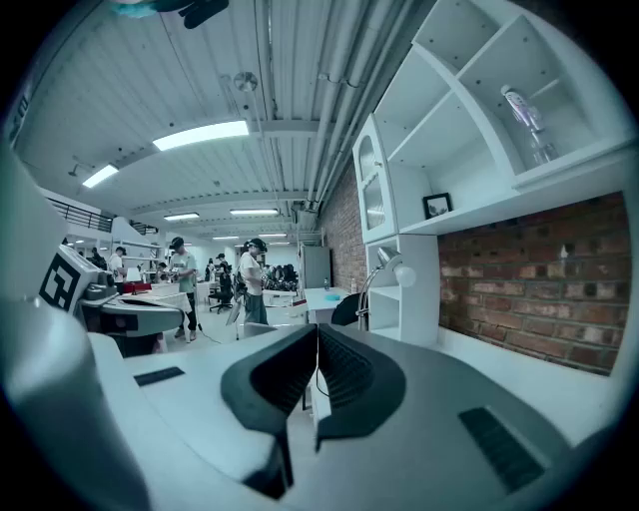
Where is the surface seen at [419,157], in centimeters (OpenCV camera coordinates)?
(40.7, -39.5, 48.9)

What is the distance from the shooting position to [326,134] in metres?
1.489

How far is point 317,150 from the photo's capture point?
1574 millimetres

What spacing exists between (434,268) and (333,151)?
166.7 cm

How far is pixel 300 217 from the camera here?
351.4 cm

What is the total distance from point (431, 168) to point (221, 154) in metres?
2.628

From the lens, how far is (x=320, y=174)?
7.405 feet

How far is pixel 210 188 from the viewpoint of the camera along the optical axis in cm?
264.7

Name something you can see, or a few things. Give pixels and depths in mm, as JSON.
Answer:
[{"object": "lamp", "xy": [387, 255], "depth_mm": 372}]

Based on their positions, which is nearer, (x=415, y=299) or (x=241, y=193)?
(x=415, y=299)

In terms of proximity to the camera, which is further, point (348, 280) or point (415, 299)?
point (348, 280)

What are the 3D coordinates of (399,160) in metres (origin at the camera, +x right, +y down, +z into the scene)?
(0.332, -0.391, 0.529)

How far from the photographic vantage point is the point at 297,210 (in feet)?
11.382

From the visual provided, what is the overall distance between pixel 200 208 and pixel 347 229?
3546mm

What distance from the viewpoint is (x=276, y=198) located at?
3.086 m

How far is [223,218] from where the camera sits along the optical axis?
12.095 feet

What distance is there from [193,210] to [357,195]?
391.6cm

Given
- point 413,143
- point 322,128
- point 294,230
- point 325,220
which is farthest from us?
point 294,230
